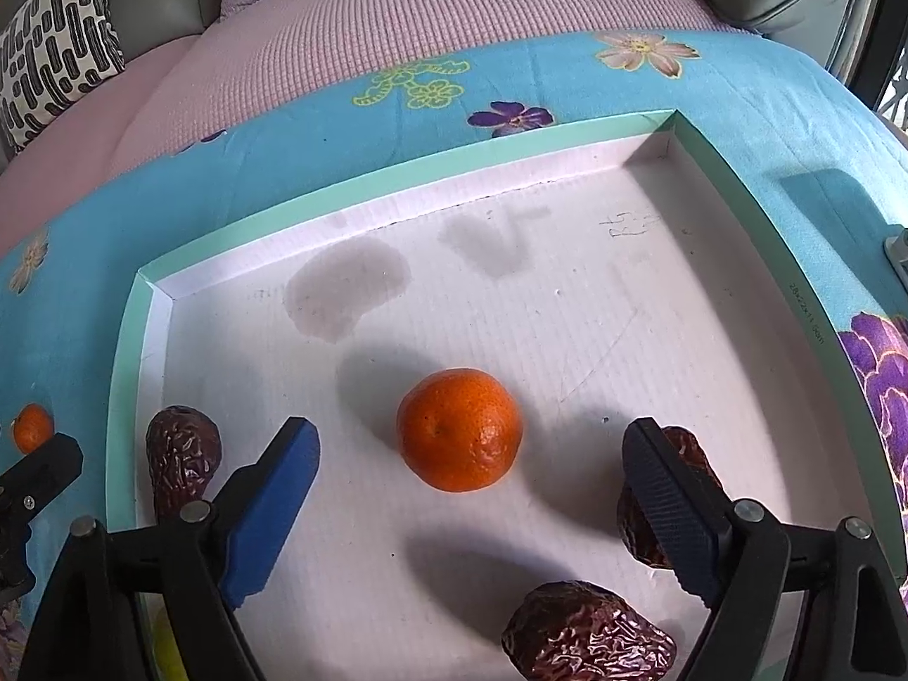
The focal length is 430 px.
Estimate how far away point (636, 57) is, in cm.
25.4
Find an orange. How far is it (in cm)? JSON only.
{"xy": [460, 427], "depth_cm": 11.8}
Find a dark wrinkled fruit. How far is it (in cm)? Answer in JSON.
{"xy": [182, 440], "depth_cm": 13.3}
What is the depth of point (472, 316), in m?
0.17
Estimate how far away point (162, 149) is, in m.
0.33
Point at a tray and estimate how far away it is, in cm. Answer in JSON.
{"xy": [577, 262], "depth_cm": 17.7}
